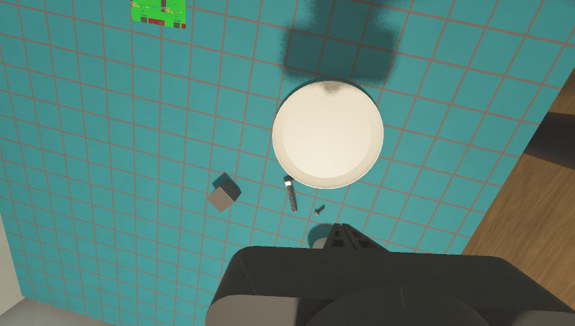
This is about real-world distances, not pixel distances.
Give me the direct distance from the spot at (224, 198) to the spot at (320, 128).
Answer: 19.6 cm
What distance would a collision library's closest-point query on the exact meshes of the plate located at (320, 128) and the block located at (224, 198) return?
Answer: 9.7 cm
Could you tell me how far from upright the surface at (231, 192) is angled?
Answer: 1°
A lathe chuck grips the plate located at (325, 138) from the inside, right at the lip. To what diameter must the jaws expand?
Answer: 16.5 cm
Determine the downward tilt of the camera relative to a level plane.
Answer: 70°
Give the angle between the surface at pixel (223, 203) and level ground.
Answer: 0°
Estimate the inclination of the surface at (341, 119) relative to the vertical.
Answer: 90°
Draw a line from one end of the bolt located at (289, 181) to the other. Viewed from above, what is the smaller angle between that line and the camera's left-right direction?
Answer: 78°
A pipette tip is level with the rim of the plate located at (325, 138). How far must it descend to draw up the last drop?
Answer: 1.0 cm
